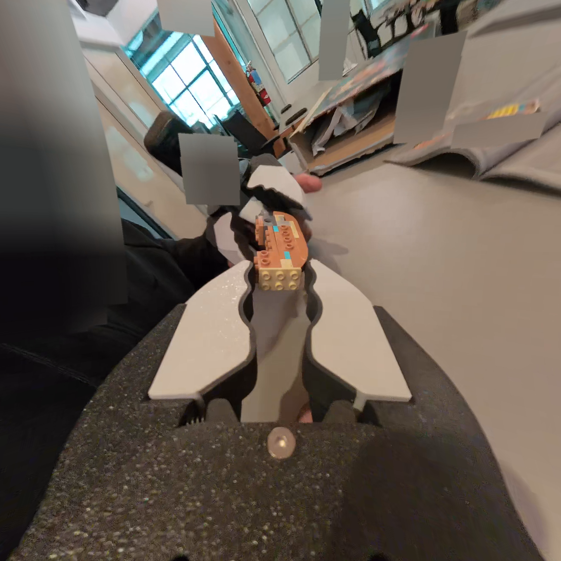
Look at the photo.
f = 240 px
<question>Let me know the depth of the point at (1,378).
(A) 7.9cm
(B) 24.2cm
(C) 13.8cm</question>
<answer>C</answer>
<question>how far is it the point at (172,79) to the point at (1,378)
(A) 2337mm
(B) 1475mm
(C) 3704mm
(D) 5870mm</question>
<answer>D</answer>
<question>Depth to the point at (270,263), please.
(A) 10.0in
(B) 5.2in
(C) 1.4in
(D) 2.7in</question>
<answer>B</answer>
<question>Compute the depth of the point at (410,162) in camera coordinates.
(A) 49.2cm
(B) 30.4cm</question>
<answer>B</answer>
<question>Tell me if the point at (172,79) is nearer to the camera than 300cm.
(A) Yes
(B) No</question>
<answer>B</answer>
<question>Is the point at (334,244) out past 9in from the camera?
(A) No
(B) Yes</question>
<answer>B</answer>
